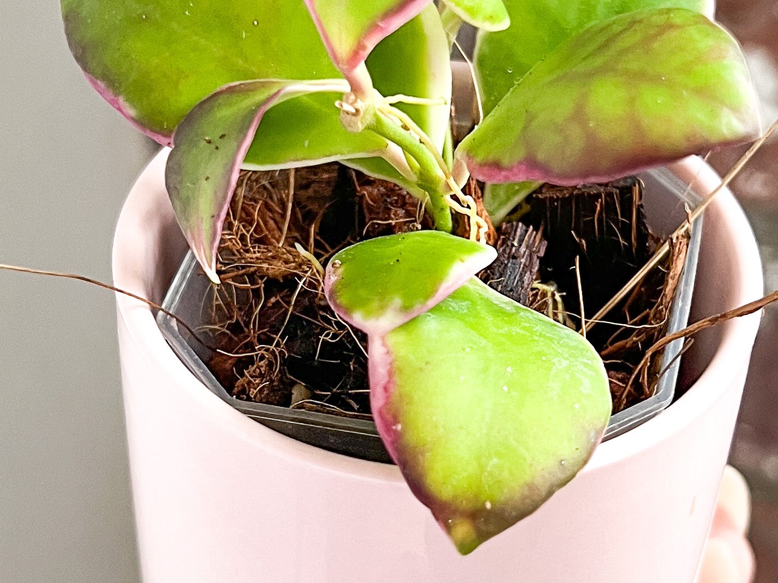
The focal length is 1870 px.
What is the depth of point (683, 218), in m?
0.268
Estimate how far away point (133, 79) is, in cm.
23.6
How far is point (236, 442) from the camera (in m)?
0.231
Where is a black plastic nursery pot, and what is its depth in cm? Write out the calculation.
Position in the image: (358, 424)
Endpoints: (199, 378), (694, 287)
Span in pixels = sqrt((694 - 199)^2 + (378 - 287)^2) = 503 px
Real span ≈ 6.7 cm
Distance = focal length * real span / span in pixels = 1870 * 6.7 / 503 = 24.9 cm
